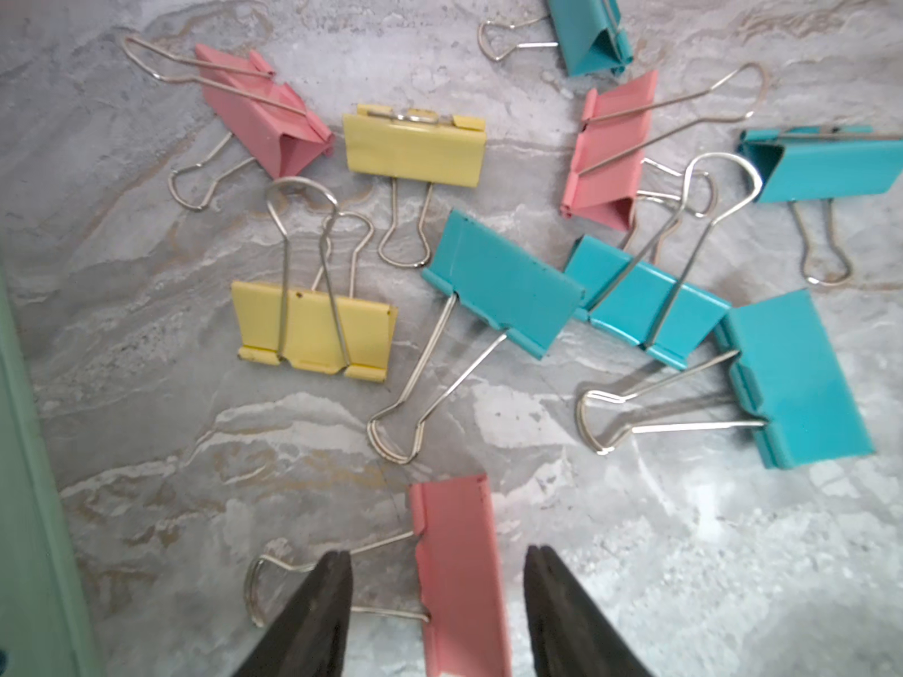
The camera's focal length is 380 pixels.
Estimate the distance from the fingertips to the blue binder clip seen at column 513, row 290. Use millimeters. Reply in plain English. About 75 mm from the blue binder clip seen at column 513, row 290.
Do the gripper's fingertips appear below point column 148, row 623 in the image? No.
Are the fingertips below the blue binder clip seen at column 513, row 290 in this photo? Yes.
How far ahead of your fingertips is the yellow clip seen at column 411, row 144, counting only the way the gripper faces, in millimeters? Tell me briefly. 82 mm ahead.
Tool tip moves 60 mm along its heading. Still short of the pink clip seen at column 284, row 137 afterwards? Yes.
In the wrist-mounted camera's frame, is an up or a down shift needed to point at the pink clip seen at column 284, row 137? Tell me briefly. Up.
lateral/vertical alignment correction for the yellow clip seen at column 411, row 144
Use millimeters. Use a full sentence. The move is 9 mm to the left and 87 mm up.
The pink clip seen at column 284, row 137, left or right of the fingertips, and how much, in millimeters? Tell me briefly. Something like 54 mm to the left.
